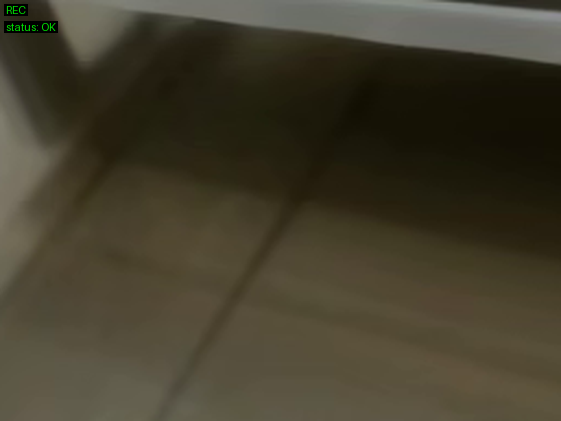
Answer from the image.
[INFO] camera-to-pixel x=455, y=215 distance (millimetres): 363
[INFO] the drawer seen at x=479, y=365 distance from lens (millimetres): 324
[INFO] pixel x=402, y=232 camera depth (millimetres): 363
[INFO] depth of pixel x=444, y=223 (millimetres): 361
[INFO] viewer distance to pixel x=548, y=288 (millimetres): 337
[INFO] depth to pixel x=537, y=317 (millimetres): 331
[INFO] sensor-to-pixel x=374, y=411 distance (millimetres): 322
